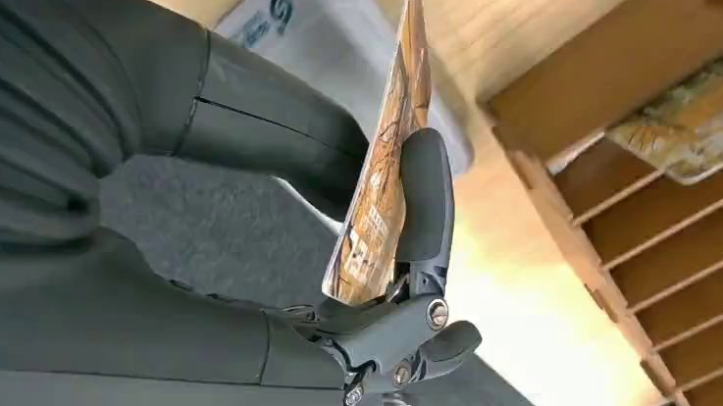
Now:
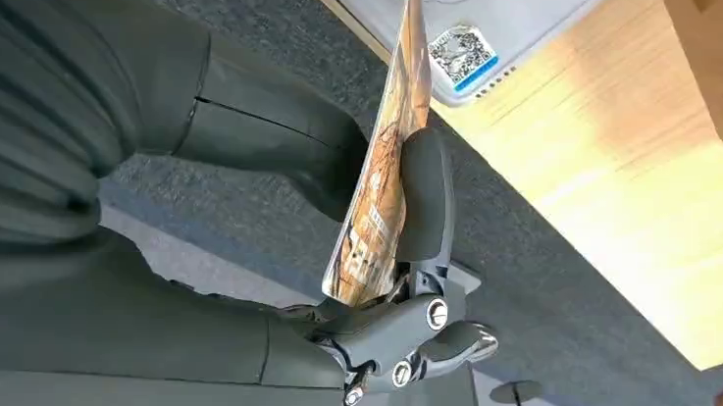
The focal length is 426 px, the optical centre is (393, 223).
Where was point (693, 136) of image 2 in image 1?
[546, 259]
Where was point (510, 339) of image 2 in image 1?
out of view
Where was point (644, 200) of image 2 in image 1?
[515, 305]
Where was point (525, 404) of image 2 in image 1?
out of view
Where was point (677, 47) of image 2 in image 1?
[526, 198]
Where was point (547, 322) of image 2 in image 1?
[462, 390]
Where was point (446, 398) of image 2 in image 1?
out of view
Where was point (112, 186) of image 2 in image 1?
out of view
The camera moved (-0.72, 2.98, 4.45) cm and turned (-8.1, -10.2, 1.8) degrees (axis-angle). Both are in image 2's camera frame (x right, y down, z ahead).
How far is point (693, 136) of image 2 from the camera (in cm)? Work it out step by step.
In image 1: (546, 259)
Lens distortion: small
Corrected for the turn = (546, 259) rotated by (8.1, 10.2, -1.8) degrees = (639, 193)
Parallax in y = 193 - 136 = 57 px
Pixels from centre = 193 - 223 = -30 px
Depth = (focal length * move down - pixels from centre * move ahead) / parallax = (426 * 2.98 - (-30) * 4.45) / 57 = (1269.48 - (-133.5)) / 57 = 1402.98 / 57 = 24.6 cm
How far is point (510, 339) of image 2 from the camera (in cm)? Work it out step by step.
In image 1: out of view, so can't triangulate
Estimated depth: about 190.7 cm
